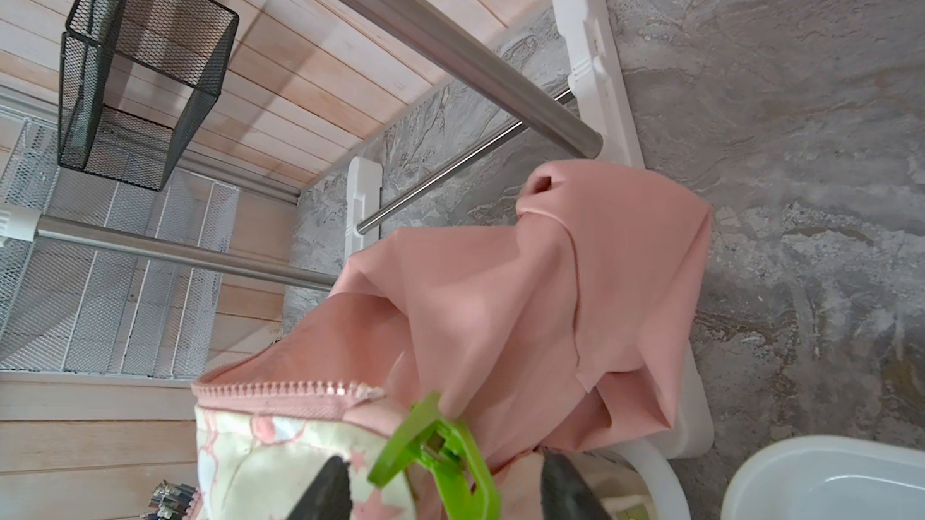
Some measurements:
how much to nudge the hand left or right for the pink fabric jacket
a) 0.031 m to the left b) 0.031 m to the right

b

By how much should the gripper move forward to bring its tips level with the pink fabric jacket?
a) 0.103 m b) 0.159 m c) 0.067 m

c

